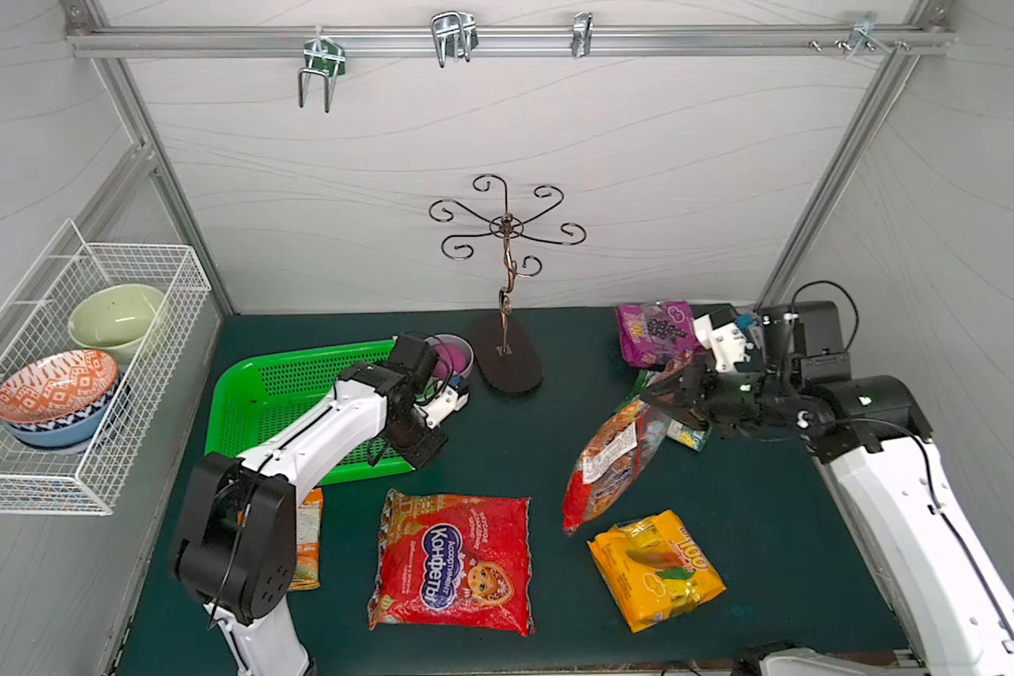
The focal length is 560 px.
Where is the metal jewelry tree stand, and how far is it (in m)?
(506, 350), 1.145 m
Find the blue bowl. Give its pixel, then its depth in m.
(73, 430), 0.580 m
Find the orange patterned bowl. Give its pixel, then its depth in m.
(46, 387), 0.643 m
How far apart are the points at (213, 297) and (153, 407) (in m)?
0.57
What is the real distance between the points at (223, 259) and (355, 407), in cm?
72.2
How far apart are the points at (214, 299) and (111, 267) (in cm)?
40.7
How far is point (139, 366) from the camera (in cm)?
65.1
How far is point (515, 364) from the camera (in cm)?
113.8
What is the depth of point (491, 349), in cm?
114.3
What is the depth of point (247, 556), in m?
0.47
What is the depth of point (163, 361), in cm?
70.3
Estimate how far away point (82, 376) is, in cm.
66.0
